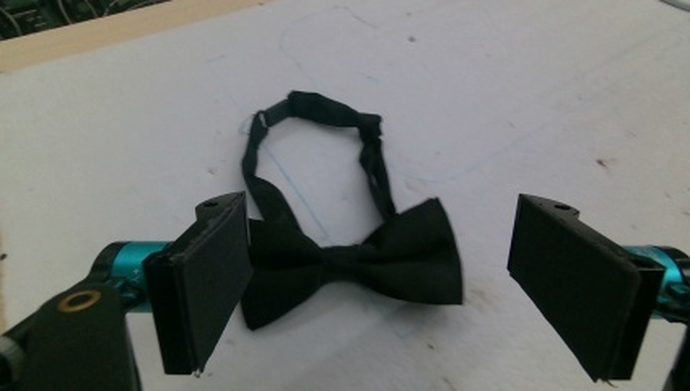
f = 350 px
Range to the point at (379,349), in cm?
~15.1 centimeters
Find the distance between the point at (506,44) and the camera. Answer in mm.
~277 millimeters
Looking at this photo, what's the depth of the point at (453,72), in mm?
~254 millimeters
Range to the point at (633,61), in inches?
~11.0 inches
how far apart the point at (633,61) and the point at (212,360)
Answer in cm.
~35.9 centimeters
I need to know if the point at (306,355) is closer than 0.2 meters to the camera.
yep
